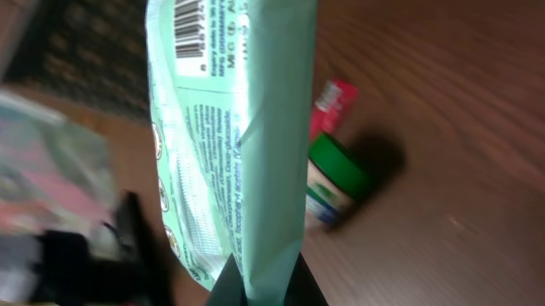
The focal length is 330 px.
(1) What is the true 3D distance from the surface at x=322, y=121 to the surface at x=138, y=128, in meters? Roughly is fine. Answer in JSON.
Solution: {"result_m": 0.52}
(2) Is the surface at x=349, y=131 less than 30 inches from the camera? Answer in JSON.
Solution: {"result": true}
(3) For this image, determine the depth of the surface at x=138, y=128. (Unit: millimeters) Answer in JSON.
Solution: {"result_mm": 746}
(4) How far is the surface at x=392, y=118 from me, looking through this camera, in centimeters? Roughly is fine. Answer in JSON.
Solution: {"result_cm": 33}
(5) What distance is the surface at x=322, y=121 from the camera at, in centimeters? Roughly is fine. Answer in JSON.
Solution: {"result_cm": 37}
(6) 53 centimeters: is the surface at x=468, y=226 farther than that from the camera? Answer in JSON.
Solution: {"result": false}
